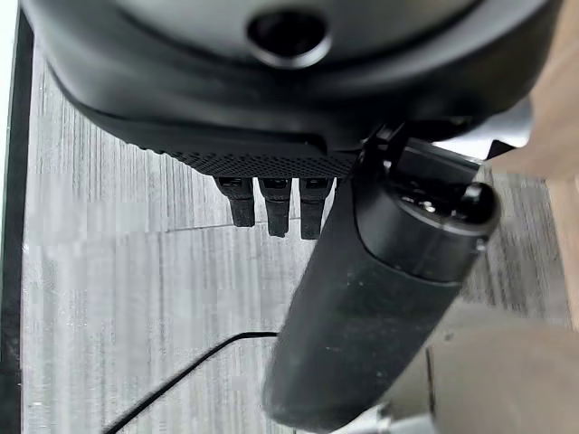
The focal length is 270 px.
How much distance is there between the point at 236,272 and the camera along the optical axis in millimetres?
600

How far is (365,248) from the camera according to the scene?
0.061 metres

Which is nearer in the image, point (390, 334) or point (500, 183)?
point (390, 334)

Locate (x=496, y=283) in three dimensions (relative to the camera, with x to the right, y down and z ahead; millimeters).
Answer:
(375, 111, 532)

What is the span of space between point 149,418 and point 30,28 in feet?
3.333

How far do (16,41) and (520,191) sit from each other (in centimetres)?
122.9

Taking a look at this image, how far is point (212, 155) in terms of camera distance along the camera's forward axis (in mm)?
68

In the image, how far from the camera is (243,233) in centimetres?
61.1

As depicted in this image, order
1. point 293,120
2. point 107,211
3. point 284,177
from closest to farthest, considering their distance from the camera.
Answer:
point 293,120
point 284,177
point 107,211

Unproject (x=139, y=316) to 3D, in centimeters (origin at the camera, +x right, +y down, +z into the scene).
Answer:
(-35.5, 19.8, 60.2)

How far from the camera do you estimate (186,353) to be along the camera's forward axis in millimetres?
579

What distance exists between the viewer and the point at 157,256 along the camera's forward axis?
620mm

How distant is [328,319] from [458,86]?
6.0cm

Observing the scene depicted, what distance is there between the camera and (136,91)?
48 millimetres

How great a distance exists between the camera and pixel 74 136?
2.226ft

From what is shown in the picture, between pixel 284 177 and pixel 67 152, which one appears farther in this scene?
pixel 67 152

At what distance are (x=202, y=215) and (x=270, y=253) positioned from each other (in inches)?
7.13

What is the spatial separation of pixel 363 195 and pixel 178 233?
63.5 cm

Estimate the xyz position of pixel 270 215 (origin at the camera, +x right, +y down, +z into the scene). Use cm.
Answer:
(-1.9, -0.6, 15.9)

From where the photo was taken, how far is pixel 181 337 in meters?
0.587

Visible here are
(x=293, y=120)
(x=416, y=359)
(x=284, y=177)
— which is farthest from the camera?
(x=416, y=359)

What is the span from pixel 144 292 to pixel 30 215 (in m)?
0.349

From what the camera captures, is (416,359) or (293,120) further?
(416,359)
